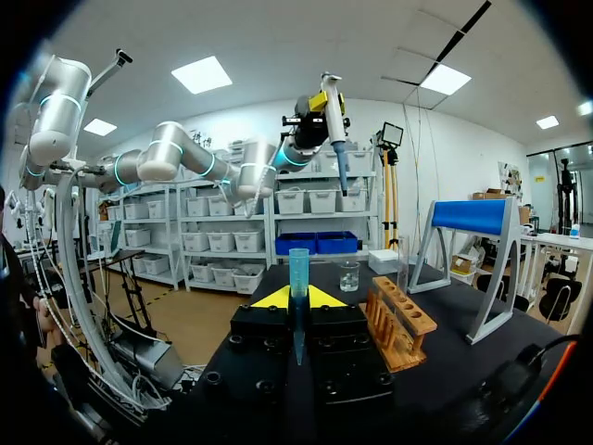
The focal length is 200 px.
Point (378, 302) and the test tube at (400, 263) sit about 0.3 feet from each other.
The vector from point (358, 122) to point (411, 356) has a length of 9.2 feet.
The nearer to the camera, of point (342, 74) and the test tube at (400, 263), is the test tube at (400, 263).
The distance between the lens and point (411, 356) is 0.7 feet.
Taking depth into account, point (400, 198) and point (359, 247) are 3.4 feet apart.
